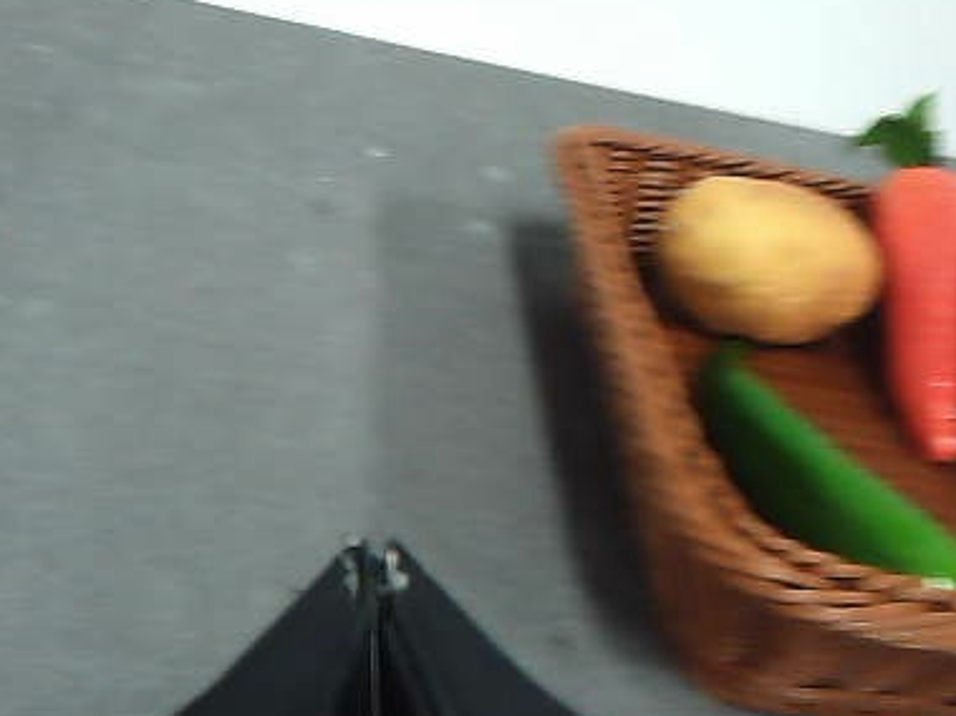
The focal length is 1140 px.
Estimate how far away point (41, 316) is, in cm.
38.1
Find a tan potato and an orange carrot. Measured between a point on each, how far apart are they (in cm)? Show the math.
Tan potato: pixel (770, 260), depth ≈ 42.0 cm
Orange carrot: pixel (929, 303), depth ≈ 43.6 cm
Gap in the image plane ≈ 6.7 cm
Depth gap = 43.6 - 42.0 = 1.6 cm
Straight-line distance = √(gap in the image plane² + depth gap²) = √(6.7² + 1.6²) = 6.9 cm
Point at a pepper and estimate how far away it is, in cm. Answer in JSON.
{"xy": [833, 487], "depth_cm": 33.1}
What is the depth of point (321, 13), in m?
0.737
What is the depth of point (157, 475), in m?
0.326
